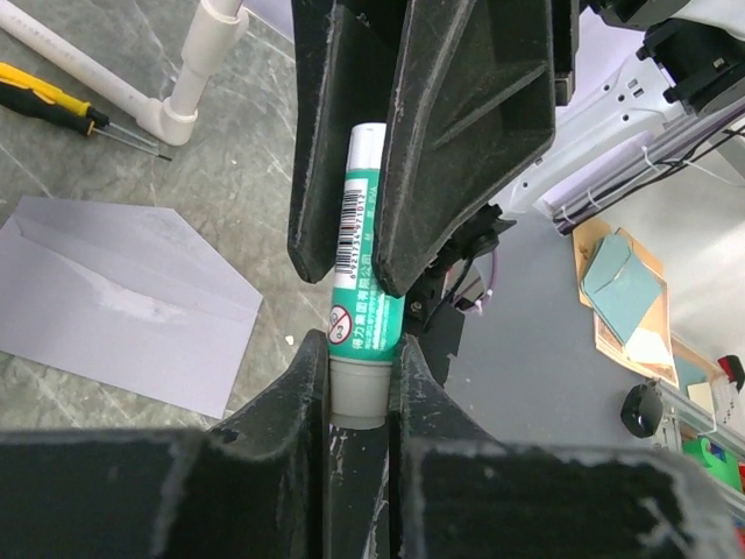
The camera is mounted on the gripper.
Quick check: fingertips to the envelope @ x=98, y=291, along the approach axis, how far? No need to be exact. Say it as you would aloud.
eighteen centimetres
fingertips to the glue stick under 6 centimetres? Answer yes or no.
yes
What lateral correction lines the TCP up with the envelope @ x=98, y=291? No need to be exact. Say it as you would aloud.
left: twenty-five centimetres
